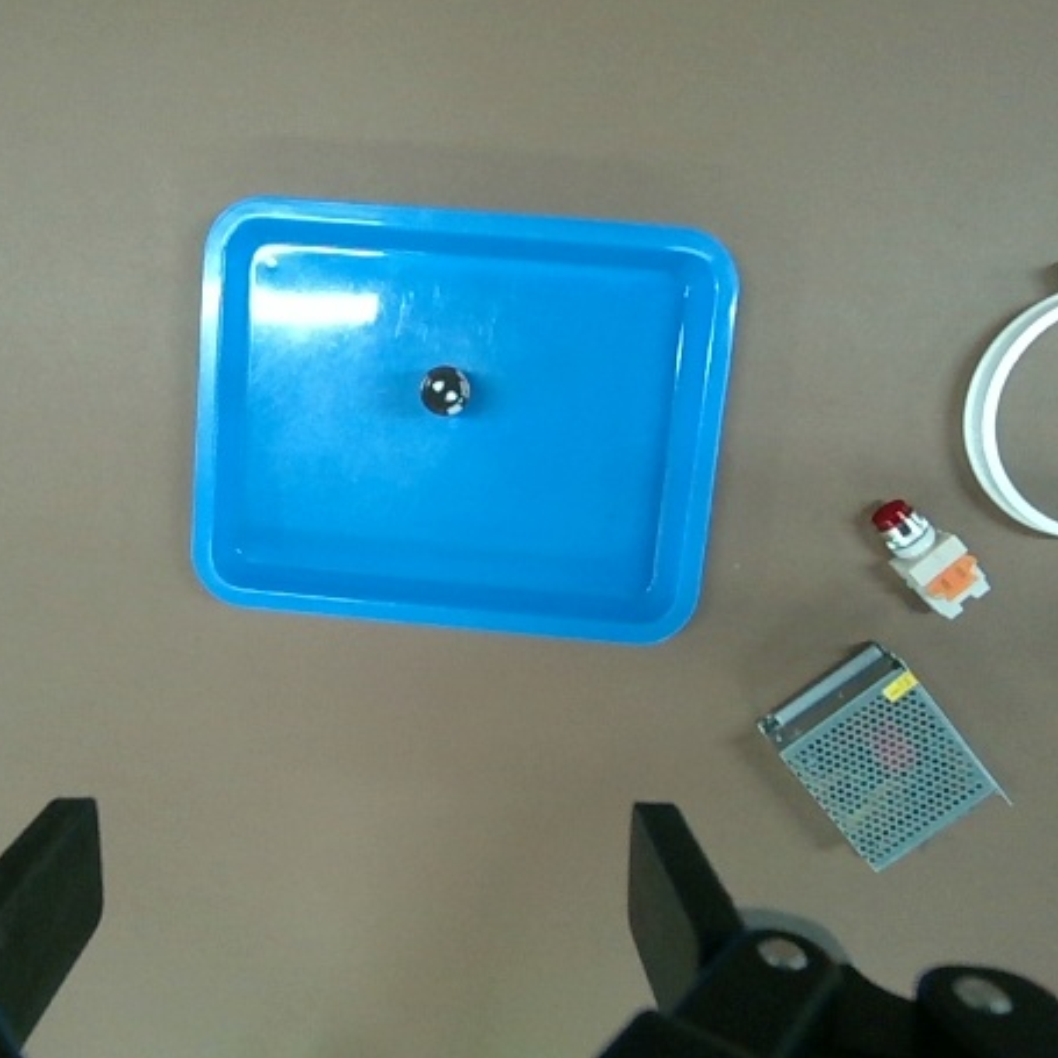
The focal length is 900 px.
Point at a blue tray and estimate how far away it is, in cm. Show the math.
Pixel: (535, 512)
Edges: (199, 400), (716, 439)
Apparent span = sqrt((716 - 199)^2 + (439 - 400)^2) = 518 px
True span: about 33.2 cm
Depth = focal length * true span / apparent span = 900 * 33.2 / 518 = 57.7 cm
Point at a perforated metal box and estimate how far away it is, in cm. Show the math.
Pixel: (861, 735)
Edges: (820, 680), (936, 831)
Apparent span = sqrt((936 - 820)^2 + (831 - 680)^2) = 190 px
True span: about 12.3 cm
Depth = focal length * true span / apparent span = 900 * 12.3 / 190 = 58.3 cm
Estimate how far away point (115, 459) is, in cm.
61.7
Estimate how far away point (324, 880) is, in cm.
66.0
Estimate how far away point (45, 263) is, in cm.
59.7
